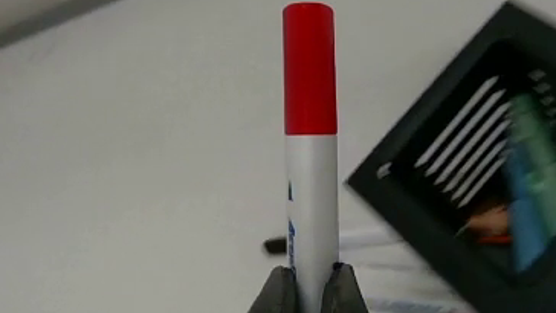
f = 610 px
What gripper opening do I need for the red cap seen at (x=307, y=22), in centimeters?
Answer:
1.1cm or so.
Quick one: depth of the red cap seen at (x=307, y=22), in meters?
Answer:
0.132m or so.
